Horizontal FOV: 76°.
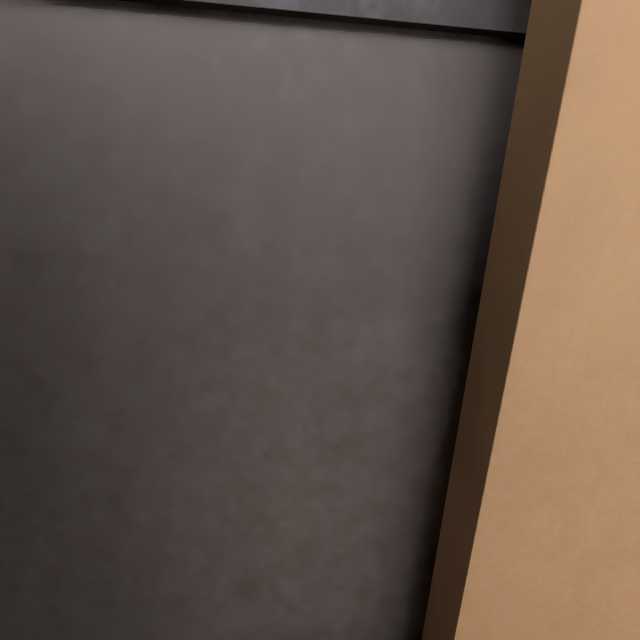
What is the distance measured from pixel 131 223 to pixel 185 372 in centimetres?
30.4

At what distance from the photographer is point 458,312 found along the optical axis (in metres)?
0.829

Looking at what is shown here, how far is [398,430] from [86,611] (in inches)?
34.20

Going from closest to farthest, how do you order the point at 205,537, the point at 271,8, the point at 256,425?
the point at 271,8
the point at 256,425
the point at 205,537

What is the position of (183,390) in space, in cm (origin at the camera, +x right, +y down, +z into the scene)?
(-28.1, 14.5, 84.7)

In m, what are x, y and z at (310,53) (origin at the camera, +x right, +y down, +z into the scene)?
(-0.016, -0.451, 0.695)

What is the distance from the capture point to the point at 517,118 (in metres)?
0.569

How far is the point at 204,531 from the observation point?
941 mm

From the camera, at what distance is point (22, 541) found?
927mm

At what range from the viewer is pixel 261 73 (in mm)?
700

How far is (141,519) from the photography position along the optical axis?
925mm

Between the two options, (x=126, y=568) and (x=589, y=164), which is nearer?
(x=589, y=164)

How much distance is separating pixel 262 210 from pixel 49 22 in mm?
445

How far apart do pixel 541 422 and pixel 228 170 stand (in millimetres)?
652

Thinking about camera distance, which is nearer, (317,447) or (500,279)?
(500,279)

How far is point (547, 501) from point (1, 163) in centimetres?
105.8

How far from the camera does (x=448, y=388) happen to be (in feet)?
2.864

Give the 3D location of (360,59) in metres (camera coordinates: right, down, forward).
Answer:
(0.069, -0.444, 0.701)

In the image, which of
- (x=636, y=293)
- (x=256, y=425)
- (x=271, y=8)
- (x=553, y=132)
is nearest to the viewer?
(x=553, y=132)

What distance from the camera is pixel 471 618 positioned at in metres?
0.676

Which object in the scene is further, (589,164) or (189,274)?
(189,274)

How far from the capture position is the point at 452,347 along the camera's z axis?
0.848 m

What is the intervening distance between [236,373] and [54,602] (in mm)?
737
